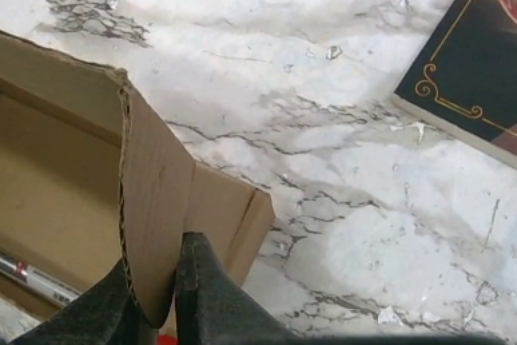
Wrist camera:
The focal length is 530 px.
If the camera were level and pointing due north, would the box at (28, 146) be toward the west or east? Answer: West.
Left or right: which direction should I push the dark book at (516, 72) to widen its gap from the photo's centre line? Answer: Right.
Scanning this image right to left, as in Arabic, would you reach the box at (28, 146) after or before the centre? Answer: After.
